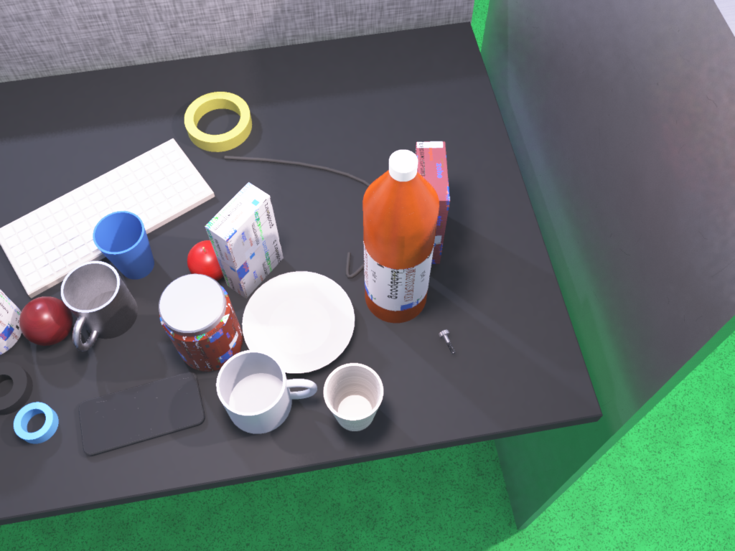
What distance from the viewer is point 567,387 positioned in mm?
973

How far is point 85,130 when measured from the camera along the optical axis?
1.189 m

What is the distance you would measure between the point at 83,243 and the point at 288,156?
1.101 ft

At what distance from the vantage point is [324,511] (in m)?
1.727

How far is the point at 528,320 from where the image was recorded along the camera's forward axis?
1.020m

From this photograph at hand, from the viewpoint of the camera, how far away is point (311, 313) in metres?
1.024

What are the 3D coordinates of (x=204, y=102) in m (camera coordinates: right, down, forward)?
(-0.265, -0.281, 1.186)

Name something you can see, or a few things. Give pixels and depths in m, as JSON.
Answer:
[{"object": "cup", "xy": [121, 238], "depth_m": 1.043}, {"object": "bottle", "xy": [398, 239], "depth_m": 0.823}]

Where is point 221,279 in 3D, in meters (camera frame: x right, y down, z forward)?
(-0.211, 0.006, 1.055)

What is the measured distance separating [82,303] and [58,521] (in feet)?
3.111

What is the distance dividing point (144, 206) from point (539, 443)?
0.849m

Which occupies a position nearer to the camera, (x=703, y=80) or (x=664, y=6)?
(x=703, y=80)

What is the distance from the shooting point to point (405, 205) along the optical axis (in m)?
0.794

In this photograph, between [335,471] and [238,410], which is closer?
[238,410]

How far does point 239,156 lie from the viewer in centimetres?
115.4

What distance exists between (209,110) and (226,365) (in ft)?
1.616

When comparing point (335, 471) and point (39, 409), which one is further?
point (335, 471)

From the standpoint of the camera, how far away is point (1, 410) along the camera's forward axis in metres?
0.945
